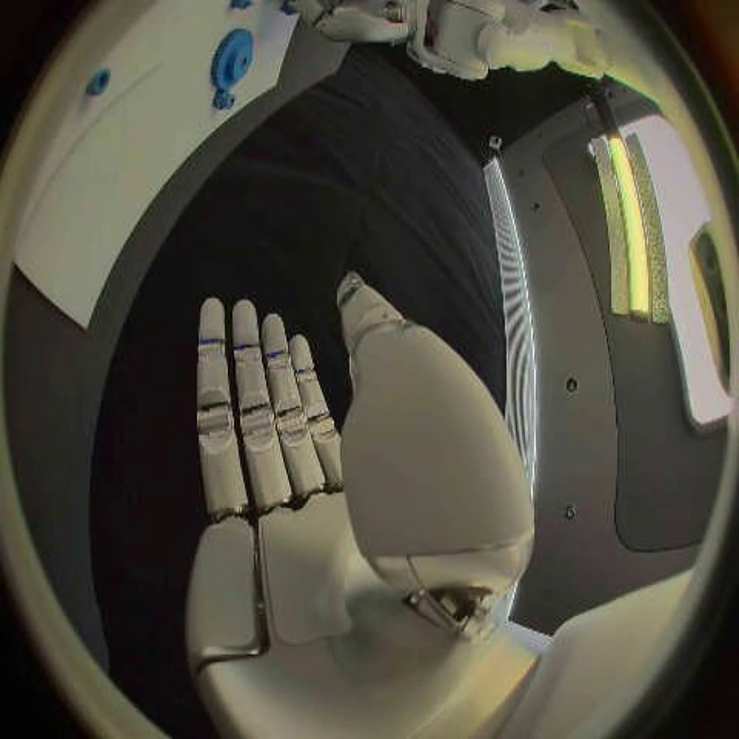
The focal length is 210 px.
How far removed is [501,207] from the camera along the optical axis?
144.3cm

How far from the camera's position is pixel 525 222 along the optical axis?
1.319 m

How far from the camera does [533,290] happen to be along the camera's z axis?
122.6 cm

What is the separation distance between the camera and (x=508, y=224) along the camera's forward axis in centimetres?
139.4
